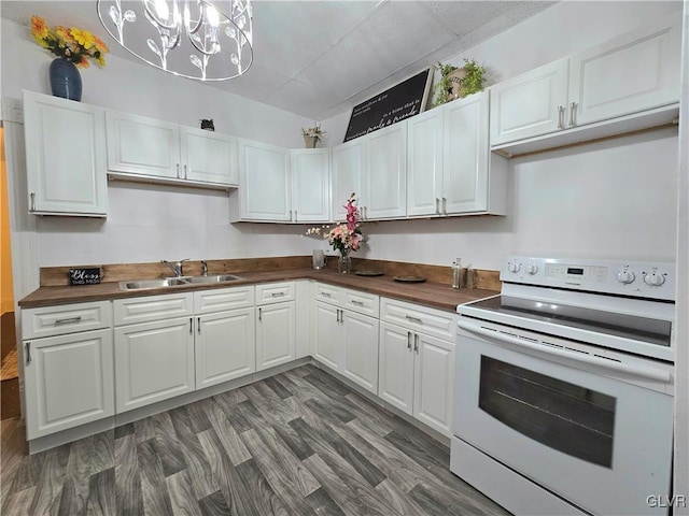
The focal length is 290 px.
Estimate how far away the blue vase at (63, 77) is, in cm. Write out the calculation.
Opposite edges: (66, 58), (66, 99)
Physical size ≈ 28.3 cm
Size in pixels = 99 − 58 = 41 px
Depth = focal length × physical size ÷ size in pixels = 290 × 28.3 ÷ 41 = 200.2 cm
